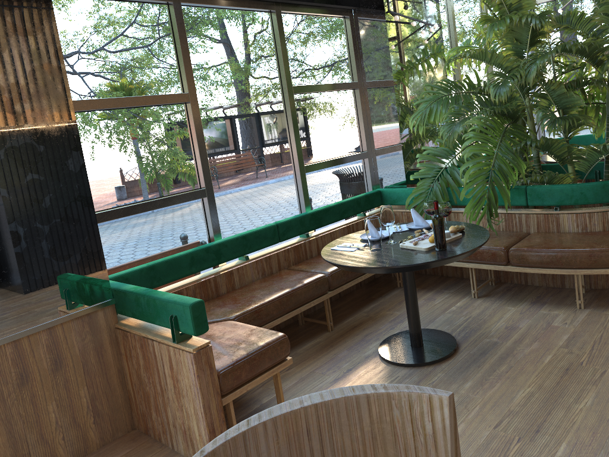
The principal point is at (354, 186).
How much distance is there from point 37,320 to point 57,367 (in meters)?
0.28

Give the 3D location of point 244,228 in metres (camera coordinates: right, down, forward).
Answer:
(-0.88, 0.34, 4.22)

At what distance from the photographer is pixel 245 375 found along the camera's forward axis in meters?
2.70

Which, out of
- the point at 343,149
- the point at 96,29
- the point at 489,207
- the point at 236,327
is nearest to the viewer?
the point at 236,327

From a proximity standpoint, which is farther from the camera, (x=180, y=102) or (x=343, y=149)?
(x=343, y=149)

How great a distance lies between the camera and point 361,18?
16.9 feet

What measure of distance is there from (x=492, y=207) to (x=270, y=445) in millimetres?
3569

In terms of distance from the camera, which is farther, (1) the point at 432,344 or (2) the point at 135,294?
(1) the point at 432,344

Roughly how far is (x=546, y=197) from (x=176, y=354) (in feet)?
9.81

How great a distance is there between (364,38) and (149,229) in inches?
109

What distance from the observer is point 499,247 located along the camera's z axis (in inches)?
158

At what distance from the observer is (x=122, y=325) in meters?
2.94

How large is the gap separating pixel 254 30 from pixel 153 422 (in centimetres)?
296

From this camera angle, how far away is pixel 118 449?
2864 millimetres

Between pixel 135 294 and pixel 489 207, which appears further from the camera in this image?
pixel 489 207

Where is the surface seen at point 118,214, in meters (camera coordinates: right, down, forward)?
(-1.52, 0.18, 3.39)

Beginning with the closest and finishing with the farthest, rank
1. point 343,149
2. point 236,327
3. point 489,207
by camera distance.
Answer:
point 236,327 → point 489,207 → point 343,149

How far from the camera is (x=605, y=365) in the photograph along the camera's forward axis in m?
3.02

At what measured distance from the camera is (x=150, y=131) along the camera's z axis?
3.62 metres

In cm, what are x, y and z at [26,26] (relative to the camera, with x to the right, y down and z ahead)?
(-166, -81, 266)

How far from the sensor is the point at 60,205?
2772 mm

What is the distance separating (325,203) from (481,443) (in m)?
2.80

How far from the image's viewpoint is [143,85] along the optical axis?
3.60 meters
